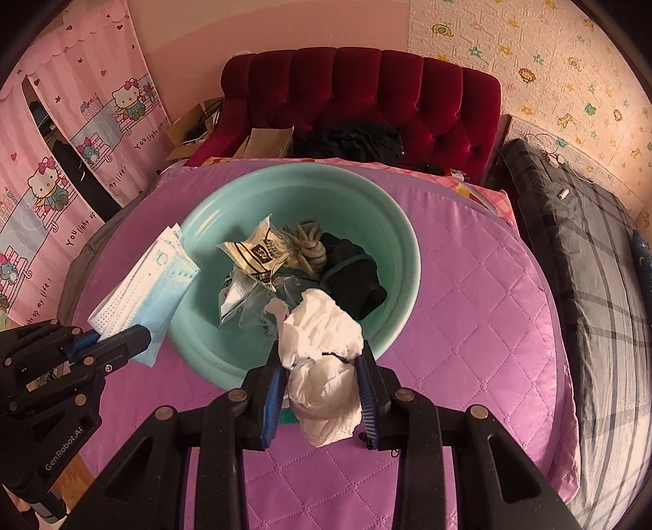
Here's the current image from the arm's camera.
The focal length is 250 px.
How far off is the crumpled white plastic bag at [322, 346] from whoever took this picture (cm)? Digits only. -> 9.6
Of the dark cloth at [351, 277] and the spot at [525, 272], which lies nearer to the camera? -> dark cloth at [351, 277]
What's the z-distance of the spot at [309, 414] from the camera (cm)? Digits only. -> 9.6
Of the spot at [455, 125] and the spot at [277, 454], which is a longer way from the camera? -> spot at [455, 125]
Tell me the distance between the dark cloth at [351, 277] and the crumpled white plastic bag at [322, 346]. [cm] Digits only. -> 15.1
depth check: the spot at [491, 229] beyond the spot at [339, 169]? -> Yep
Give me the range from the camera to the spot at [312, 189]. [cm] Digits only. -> 30.6
